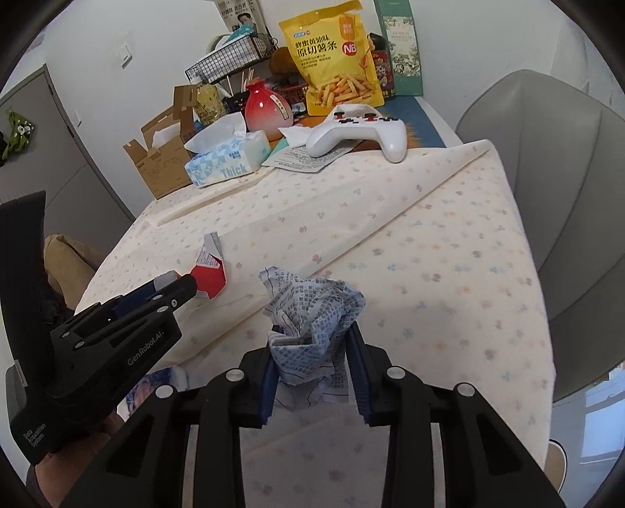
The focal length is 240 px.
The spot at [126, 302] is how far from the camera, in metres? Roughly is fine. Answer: About 0.15 m.
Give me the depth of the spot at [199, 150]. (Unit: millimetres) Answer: Roughly 365 mm.
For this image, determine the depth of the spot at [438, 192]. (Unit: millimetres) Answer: 228 mm, roughly.
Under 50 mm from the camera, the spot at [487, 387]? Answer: nope
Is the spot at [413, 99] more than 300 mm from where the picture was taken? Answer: yep
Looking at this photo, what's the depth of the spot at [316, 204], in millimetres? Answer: It's 228 mm away.
